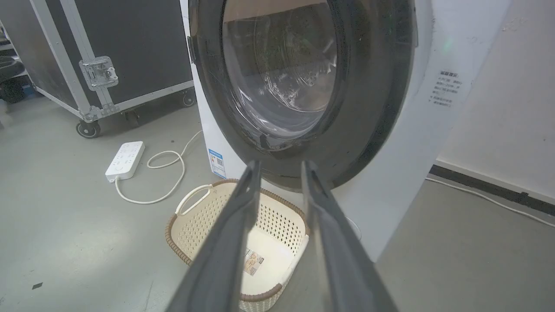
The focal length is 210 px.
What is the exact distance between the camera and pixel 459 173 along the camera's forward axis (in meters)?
0.792

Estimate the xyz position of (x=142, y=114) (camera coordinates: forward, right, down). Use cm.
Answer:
(131.8, -84.1, -25.6)

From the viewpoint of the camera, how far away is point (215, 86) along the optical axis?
0.525m

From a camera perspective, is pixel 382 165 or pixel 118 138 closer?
pixel 382 165

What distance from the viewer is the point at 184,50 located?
1.181 meters

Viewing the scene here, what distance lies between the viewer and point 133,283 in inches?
20.25

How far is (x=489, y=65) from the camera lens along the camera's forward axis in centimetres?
61.2

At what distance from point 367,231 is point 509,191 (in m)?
0.663

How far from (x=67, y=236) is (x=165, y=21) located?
1019 millimetres

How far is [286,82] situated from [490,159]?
2.610ft

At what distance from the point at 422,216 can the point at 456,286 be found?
0.227 meters

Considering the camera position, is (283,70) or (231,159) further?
(231,159)

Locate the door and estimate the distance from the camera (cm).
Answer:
(282,65), 46.4 cm

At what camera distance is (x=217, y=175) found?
33.31 inches

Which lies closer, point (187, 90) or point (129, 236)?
point (129, 236)

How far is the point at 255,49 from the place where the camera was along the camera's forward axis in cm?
47.7

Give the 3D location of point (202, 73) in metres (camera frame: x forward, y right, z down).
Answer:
(0.525, -0.183, -0.202)

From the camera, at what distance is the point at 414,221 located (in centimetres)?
67.7
